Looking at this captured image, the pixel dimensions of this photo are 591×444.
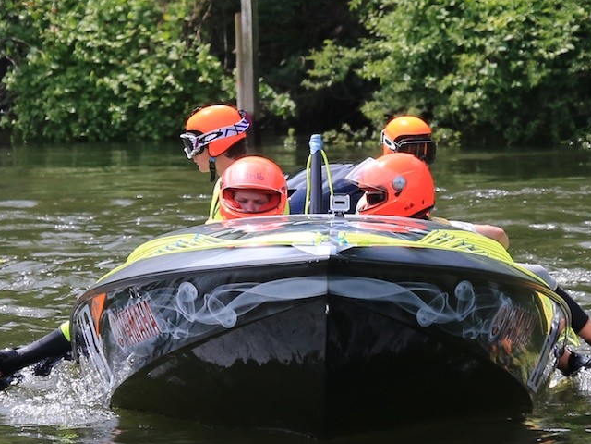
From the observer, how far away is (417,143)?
17816mm

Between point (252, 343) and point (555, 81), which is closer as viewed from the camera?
point (252, 343)

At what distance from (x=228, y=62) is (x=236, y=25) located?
14.2 meters

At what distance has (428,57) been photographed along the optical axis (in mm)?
39961

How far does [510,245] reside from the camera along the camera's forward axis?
72.5 feet

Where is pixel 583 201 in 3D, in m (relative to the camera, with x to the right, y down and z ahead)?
(2.92, -0.21, 27.48)

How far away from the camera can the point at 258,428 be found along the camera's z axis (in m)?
11.3

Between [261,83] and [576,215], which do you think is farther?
[261,83]

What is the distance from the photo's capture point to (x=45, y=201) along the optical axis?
2935 centimetres

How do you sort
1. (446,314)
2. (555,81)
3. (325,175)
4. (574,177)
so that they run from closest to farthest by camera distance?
1. (446,314)
2. (325,175)
3. (574,177)
4. (555,81)

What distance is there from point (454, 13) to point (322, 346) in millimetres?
29445

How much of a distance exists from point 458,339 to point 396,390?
380 millimetres

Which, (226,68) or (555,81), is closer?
(555,81)

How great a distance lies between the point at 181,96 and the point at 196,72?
47cm

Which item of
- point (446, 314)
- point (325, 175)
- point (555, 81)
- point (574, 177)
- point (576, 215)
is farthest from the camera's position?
point (555, 81)

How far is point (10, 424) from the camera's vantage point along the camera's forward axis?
12122 millimetres

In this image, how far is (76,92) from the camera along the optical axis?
46.0m

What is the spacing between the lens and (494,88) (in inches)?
1534

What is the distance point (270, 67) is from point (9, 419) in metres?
36.3

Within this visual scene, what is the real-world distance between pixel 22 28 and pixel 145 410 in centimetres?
3487

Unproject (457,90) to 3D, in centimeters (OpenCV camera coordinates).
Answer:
(234, -190, 3908)

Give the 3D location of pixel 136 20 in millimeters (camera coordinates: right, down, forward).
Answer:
(-2612, -3293, 44497)

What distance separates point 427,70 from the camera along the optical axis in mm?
40325
